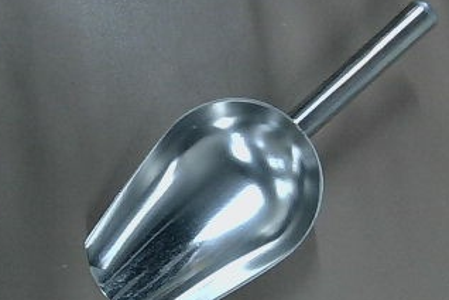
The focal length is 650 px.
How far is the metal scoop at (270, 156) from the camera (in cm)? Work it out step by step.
Actual size ≈ 8.2 cm
Opposite edges: (233, 98), (314, 224)
Size in the image = √((314 − 233)² + (224 − 98)²) = 150 px
Depth = focal length × actual size ÷ size in the image = 650 × 8.2 ÷ 150 = 35.5 cm
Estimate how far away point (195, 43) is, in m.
0.41
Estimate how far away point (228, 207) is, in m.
0.37
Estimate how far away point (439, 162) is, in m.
0.40
